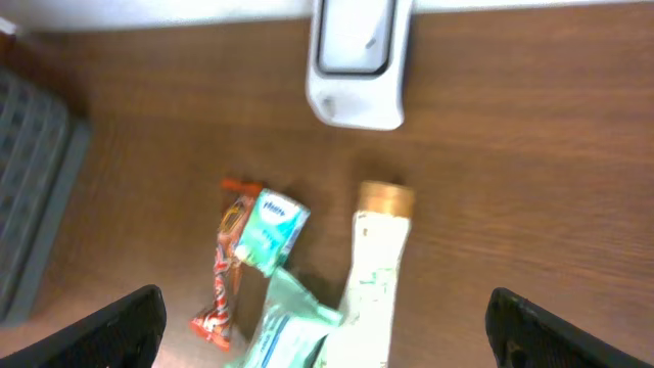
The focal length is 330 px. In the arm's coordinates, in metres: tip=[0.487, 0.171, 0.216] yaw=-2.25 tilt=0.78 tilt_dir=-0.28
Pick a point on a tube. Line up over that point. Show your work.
Tube: at (358, 343)
Where the gripper would land: (414, 286)
Error right in the picture ≈ -0.043 m
Error up in the picture ≈ -0.044 m
Picture right, in the arm's axes = (cos(yaw), sin(yaw)) = (cos(-2.25), sin(-2.25)) = (-0.628, -0.778)
Picture up, in the arm's axes = (-sin(yaw), cos(yaw)) = (0.778, -0.628)
Move = error right × picture right + error up × picture up = -0.043 × (-0.628, -0.778) + (-0.044) × (0.778, -0.628) = (-0.007, 0.061) m
Target = tip + move = (0.487, 0.171) + (-0.007, 0.061) = (0.480, 0.232) m
Distance to move = √((-0.007)² + 0.061²) = 0.061 m
Lined up before moving (within 0.02 m)? 0.061 ≥ 0.02, so no
